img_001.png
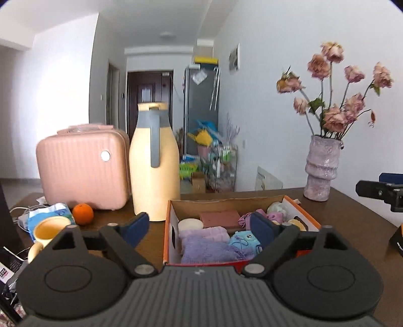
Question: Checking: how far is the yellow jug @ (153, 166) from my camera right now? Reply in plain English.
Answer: The yellow jug @ (153, 166) has a depth from the camera of 43.8 centimetres.

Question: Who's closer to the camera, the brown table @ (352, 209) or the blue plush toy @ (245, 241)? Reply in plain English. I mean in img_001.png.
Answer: From the camera's viewpoint, the closer of the brown table @ (352, 209) and the blue plush toy @ (245, 241) is the blue plush toy.

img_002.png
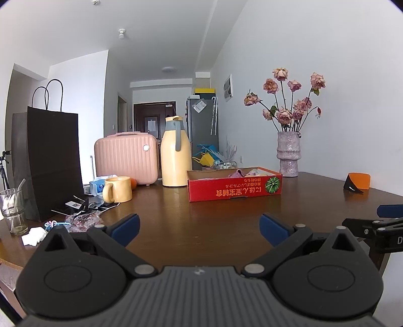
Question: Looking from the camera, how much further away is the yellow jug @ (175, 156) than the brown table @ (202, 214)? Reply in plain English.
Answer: The extra depth of the yellow jug @ (175, 156) over the brown table @ (202, 214) is 31.6 centimetres.

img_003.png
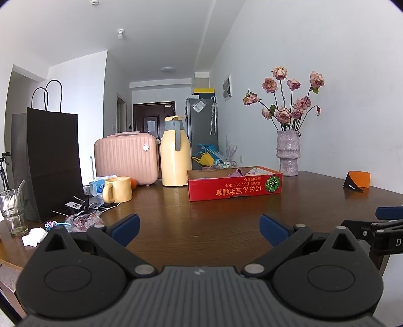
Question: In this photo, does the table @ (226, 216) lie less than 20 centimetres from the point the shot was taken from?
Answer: no

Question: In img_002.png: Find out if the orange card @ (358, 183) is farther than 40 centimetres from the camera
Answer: yes

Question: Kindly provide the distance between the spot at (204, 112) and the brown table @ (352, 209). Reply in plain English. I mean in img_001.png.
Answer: The brown table @ (352, 209) lies at a distance from the spot at (204, 112) of about 279.7 centimetres.

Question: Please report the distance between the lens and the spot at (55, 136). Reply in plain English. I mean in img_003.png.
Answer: The spot at (55, 136) appears at a camera distance of 46.1 centimetres.

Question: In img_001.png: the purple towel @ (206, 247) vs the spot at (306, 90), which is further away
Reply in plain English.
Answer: Out of the purple towel @ (206, 247) and the spot at (306, 90), the one further from the camera is the spot at (306, 90).

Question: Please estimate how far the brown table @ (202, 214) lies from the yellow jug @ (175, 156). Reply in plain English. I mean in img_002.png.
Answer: A straight line from the brown table @ (202, 214) to the yellow jug @ (175, 156) would be 37.7 centimetres long.

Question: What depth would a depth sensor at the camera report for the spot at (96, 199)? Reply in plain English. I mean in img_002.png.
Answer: The distance from the camera to the spot at (96, 199) comes out to 52.5 centimetres.

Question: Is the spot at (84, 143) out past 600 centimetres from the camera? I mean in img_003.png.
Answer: no

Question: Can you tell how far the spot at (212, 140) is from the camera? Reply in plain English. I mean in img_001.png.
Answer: The range from the camera to the spot at (212, 140) is 257.8 centimetres.

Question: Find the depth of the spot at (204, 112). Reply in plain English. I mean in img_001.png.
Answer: The depth of the spot at (204, 112) is 305.6 centimetres.

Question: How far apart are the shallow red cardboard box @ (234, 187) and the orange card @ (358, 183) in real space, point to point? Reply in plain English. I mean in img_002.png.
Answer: Straight-line distance, the shallow red cardboard box @ (234, 187) to the orange card @ (358, 183): 53.0 centimetres.

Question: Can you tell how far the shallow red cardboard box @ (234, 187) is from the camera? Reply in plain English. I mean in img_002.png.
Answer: The shallow red cardboard box @ (234, 187) appears at a camera distance of 59.7 centimetres.

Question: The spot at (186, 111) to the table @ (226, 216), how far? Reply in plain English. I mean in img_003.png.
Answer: Measured in 3D, the distance from the spot at (186, 111) to the table @ (226, 216) is 336.7 centimetres.

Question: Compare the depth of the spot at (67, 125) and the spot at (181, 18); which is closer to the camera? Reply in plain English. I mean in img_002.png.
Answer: Out of the spot at (67, 125) and the spot at (181, 18), closest to the camera is the spot at (67, 125).

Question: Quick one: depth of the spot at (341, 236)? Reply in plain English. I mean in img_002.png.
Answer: The camera sees the spot at (341, 236) at a depth of 7.2 centimetres.

